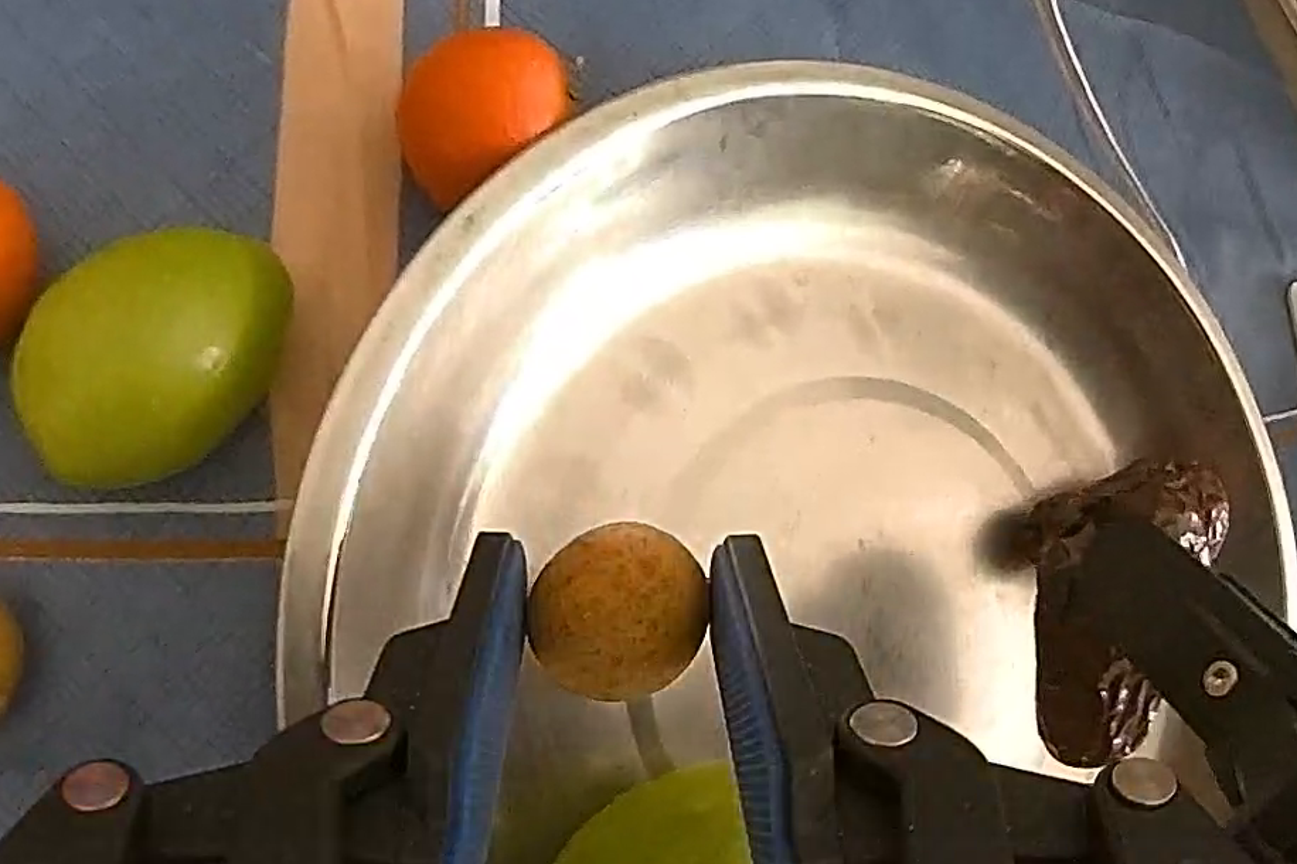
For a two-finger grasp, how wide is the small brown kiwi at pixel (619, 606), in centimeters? 2.6cm.
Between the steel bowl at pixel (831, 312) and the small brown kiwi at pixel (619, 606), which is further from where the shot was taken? The steel bowl.
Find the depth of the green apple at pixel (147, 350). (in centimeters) 11.9cm.
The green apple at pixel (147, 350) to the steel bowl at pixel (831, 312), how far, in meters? 0.139m.
